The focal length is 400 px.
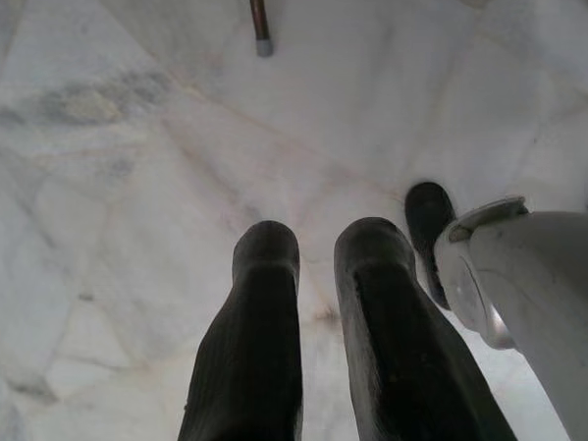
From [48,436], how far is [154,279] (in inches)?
15.46

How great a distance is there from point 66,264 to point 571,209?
2.684ft

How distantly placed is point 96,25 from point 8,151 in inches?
10.92

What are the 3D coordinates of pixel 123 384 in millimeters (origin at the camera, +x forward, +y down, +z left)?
(714, 297, 309)

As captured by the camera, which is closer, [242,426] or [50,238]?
[242,426]

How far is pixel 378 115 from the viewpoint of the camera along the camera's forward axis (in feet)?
1.95

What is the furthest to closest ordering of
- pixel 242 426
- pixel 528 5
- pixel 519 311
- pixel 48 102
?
pixel 48 102 > pixel 528 5 > pixel 519 311 > pixel 242 426

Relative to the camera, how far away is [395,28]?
1.915ft

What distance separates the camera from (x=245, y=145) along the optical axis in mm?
630

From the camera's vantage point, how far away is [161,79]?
0.65 metres

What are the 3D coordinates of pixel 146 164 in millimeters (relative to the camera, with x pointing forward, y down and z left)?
(664, -93, 245)

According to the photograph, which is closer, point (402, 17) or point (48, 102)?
point (402, 17)

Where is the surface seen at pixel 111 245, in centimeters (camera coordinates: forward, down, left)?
(69.1, 4.3, 31.8)

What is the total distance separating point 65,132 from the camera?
0.68 metres

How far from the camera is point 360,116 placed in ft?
1.96

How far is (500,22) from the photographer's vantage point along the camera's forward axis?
22.13 inches

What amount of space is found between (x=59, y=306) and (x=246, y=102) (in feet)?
1.65

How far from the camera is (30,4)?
68.3 centimetres

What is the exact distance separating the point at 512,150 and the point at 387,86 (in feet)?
0.66

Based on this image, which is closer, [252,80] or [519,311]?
[519,311]

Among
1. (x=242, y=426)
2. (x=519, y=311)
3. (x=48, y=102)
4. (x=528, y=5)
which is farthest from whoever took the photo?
(x=48, y=102)

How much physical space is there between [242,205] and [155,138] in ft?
0.60

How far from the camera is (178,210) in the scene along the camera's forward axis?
663mm
